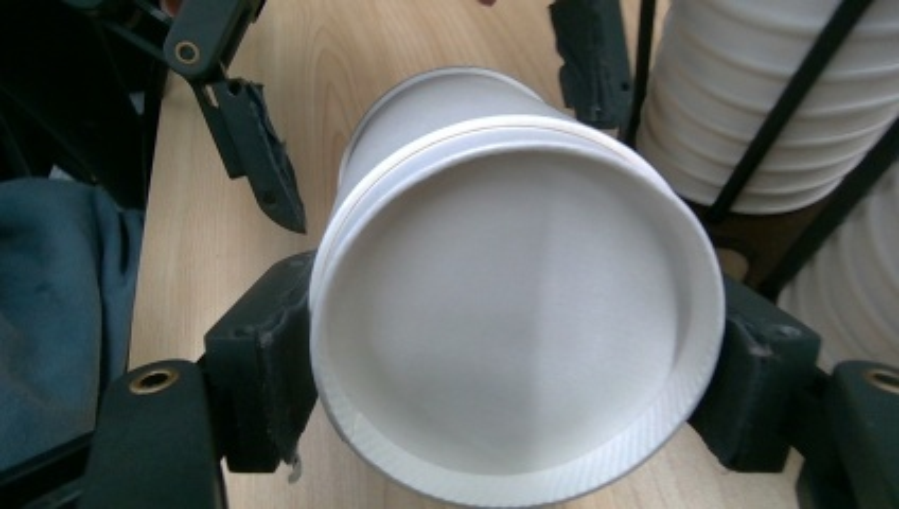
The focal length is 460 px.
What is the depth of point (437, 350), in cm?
7.4
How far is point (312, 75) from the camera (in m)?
0.314
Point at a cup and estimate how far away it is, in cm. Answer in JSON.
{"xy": [520, 319], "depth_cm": 7.3}
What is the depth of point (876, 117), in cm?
14.9
